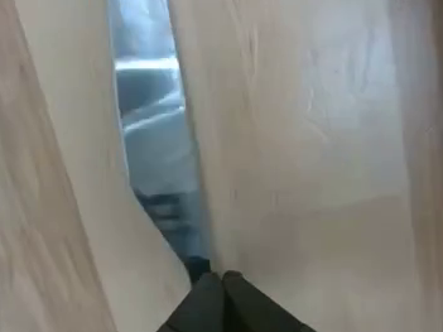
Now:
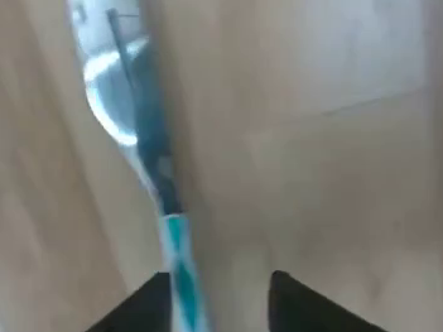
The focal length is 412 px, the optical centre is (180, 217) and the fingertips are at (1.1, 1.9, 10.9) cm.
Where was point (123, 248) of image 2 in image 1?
[122, 320]
